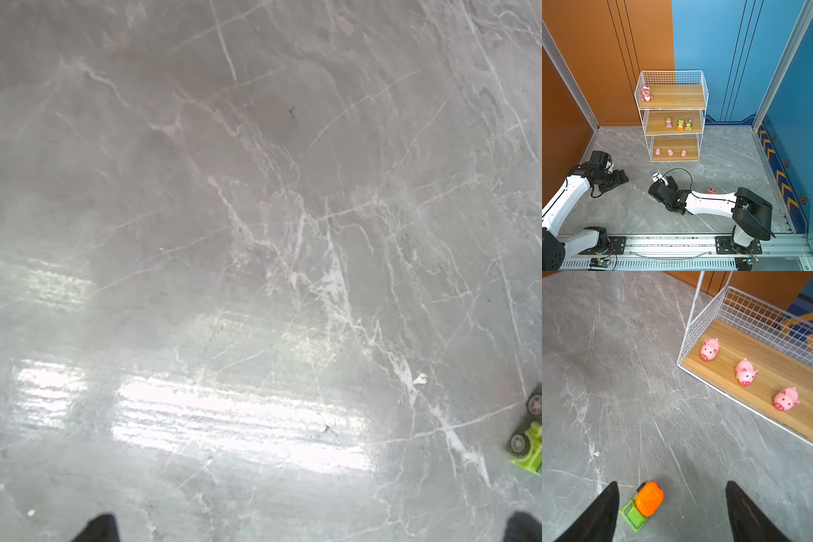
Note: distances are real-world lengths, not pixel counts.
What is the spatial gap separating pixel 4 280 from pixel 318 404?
0.14m

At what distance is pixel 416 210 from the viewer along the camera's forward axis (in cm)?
20.8

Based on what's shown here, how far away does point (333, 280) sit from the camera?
0.21m

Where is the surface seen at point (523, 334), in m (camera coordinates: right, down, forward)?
(0.137, 0.032, 0.236)

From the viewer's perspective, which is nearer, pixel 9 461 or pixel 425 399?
pixel 9 461

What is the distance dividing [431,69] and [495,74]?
3.3cm

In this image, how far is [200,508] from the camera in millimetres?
215

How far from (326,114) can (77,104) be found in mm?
93

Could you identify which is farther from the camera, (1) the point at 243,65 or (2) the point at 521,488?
(2) the point at 521,488

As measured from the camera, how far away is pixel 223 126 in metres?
0.18

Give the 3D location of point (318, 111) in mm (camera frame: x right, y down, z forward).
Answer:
(20, -62, 190)

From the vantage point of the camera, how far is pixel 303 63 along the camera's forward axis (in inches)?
7.28

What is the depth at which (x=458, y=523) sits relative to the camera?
25.2 cm

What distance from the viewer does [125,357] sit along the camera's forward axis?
0.19 meters

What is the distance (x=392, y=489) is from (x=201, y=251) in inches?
6.11

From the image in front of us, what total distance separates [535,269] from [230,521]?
7.64 inches

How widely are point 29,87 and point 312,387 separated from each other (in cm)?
15.7

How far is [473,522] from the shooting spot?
0.837ft

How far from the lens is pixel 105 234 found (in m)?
0.18

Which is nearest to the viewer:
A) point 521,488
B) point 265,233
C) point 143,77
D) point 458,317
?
point 143,77

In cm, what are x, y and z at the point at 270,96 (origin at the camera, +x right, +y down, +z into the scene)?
(0.1, -6.5, 18.5)

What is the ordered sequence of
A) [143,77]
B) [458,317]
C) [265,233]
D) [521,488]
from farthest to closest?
1. [521,488]
2. [458,317]
3. [265,233]
4. [143,77]
